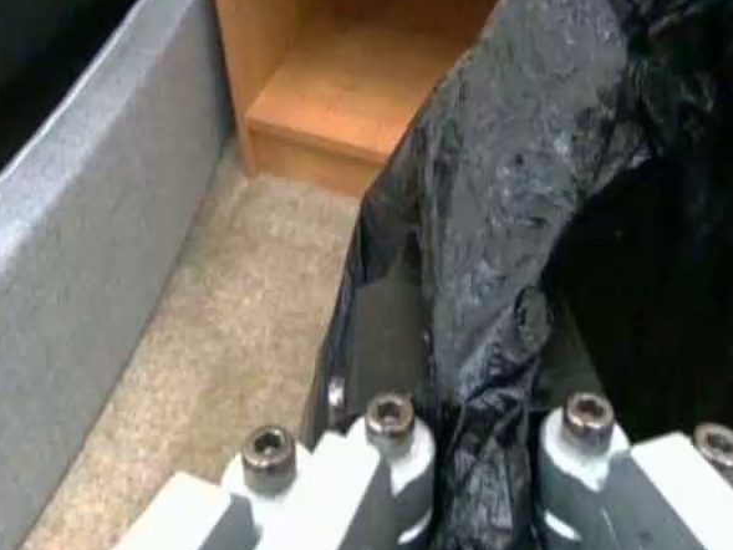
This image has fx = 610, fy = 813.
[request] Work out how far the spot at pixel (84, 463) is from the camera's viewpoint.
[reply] 541 mm
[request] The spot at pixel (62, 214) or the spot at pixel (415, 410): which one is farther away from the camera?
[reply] the spot at pixel (62, 214)
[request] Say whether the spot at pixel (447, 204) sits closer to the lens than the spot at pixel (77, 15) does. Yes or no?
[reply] yes
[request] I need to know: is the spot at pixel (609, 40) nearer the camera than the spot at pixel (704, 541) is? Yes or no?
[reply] no
